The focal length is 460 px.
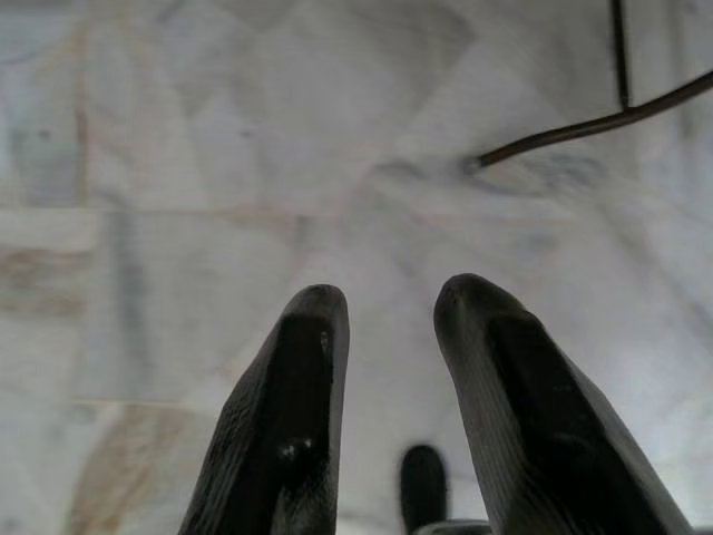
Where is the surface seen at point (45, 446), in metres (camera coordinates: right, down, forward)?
(-0.530, 0.300, 0.751)

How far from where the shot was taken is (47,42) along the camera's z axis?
89.0cm

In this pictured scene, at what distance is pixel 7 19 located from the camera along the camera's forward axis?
0.91 metres

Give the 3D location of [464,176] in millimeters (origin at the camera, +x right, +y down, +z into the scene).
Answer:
(186, -164, 809)

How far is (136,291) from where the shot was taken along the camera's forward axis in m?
0.80

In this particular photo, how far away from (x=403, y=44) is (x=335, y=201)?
0.34 meters

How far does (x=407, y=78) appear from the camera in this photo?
0.85m

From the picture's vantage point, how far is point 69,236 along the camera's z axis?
0.82 metres

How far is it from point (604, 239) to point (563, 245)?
75mm

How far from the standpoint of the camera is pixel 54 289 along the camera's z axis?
812mm

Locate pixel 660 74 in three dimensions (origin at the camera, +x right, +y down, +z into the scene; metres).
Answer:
(0.564, -0.365, 0.841)

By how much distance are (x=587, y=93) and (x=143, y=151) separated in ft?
2.75

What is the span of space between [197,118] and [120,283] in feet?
1.10

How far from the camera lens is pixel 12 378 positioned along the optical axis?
31.17 inches

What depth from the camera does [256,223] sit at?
0.81 m

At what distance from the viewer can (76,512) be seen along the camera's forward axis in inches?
27.53

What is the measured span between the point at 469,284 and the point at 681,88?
2.328 ft

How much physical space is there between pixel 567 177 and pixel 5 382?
3.493ft
